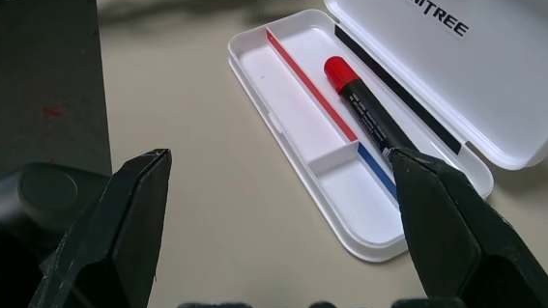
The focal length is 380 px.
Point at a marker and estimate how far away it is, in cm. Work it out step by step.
Location: (387, 135)
Edges: (356, 117), (377, 100)
Span in the image = √((377 − 356)² + (117 − 100)²) = 27 px
True span ≈ 1.6 cm
Distance = focal length × true span ÷ span in the image = 380 × 1.6 ÷ 27 = 22.5 cm
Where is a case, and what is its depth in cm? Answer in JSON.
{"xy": [471, 63], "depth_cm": 20.0}
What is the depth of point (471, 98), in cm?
20.5
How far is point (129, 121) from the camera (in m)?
0.274
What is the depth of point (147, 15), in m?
0.357
